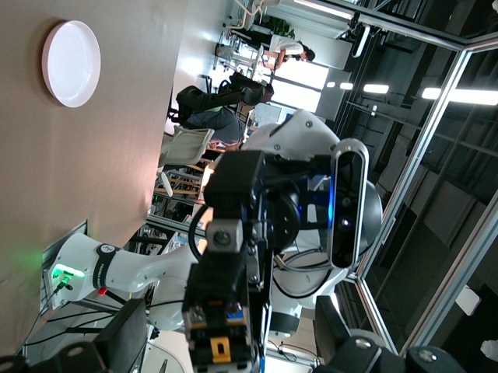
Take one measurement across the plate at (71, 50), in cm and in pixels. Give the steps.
Physical size ≈ 17.7 cm
Edge pixels: (71, 21), (71, 106)
Apparent size = 106 - 21 = 85 px
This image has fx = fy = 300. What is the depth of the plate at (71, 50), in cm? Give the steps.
Distance from the camera = focal length · physical size / apparent size = 300 · 17.7 / 85 = 62.5 cm
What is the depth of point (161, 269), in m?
0.838
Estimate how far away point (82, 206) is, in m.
0.893
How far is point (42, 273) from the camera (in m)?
0.782
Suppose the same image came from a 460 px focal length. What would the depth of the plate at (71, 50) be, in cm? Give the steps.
Distance from the camera = focal length · physical size / apparent size = 460 · 17.7 / 85 = 95.8 cm
